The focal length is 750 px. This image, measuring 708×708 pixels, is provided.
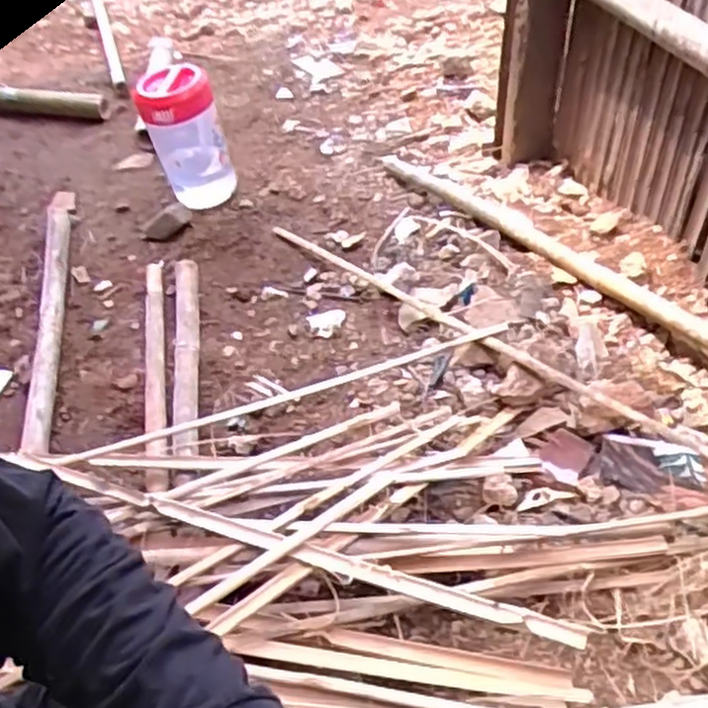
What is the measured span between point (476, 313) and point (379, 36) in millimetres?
1536

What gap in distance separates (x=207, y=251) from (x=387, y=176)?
1.494 ft

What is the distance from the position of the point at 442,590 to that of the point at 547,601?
0.479 ft

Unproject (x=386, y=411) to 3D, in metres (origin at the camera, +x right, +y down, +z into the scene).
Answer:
(0.049, 0.088, 1.148)

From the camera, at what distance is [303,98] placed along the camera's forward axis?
213.6cm

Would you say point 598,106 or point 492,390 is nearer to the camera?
point 492,390

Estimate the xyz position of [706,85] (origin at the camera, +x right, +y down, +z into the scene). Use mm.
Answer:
(519, -395, 1111)

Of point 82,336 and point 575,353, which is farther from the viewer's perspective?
point 82,336

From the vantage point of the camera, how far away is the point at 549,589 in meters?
0.923

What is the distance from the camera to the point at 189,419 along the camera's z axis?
1.163 metres

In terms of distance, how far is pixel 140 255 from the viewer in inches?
63.10

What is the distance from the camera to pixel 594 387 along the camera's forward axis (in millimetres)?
1095

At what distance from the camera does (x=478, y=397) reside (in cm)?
115.2

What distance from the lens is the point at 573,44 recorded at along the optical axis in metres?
1.464

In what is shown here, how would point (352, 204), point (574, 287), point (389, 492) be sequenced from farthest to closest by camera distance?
1. point (352, 204)
2. point (574, 287)
3. point (389, 492)

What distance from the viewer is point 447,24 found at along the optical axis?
7.968ft

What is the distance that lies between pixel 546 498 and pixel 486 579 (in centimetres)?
17.8

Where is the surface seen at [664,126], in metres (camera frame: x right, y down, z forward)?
(0.519, -0.380, 1.260)

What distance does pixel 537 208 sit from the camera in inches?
57.78

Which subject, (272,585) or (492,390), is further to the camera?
(492,390)

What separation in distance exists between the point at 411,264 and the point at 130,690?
117.2 centimetres

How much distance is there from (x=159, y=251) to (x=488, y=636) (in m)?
1.055

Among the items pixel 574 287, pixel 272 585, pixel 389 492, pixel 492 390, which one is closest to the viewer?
pixel 272 585
